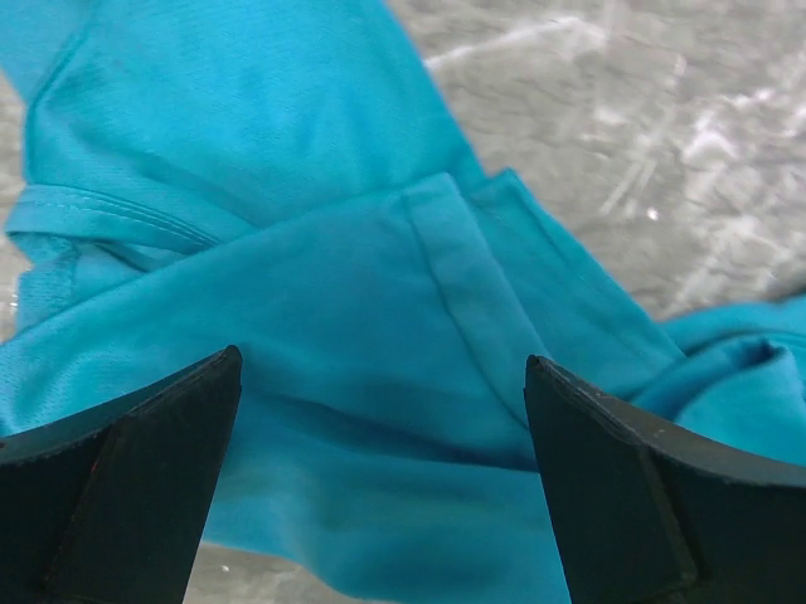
### quick check: the teal cloth @ (256, 176) left or right of the tool tip
Left.

### How far ahead of the fingertips is the teal cloth @ (256, 176), measured along the gripper's pointing direction?
5.3cm.

